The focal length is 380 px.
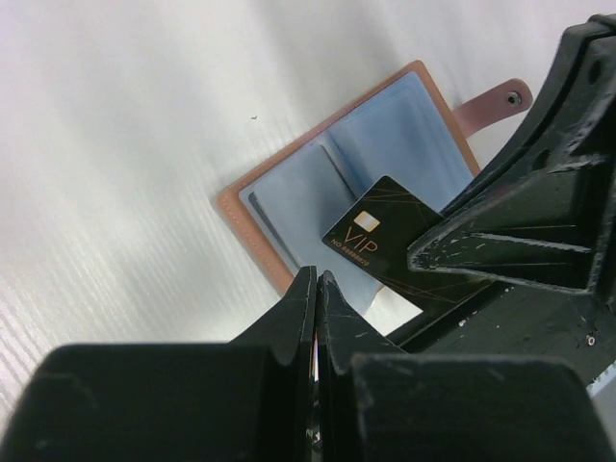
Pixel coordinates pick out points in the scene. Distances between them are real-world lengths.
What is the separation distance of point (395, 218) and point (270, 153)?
0.078 meters

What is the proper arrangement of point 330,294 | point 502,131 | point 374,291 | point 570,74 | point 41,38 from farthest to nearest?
point 502,131, point 374,291, point 41,38, point 570,74, point 330,294

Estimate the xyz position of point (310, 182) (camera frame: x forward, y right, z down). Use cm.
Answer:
(21.1, -0.1, -2.8)

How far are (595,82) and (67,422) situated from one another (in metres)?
0.160

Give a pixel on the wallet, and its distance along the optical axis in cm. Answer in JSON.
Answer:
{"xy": [290, 197], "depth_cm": 20.7}

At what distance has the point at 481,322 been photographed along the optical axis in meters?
0.268

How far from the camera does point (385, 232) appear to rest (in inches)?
7.62

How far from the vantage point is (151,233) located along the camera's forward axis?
0.192 meters

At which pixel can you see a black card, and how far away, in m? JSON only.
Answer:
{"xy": [380, 236], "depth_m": 0.196}

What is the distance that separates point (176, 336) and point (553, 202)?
19.1cm

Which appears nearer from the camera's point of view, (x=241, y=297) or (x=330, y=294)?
(x=330, y=294)

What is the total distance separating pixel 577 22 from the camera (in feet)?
0.949

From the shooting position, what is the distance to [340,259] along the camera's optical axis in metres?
0.221

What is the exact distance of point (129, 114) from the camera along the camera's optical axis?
0.186 metres

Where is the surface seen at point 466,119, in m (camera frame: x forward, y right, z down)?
(0.254, 0.104, -0.076)

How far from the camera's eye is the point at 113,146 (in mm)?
184

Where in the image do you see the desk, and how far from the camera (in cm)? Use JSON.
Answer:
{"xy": [116, 144], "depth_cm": 18.4}

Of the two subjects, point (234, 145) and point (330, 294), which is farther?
point (234, 145)

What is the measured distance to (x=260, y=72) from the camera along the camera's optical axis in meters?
0.207

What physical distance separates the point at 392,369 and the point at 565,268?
0.174m
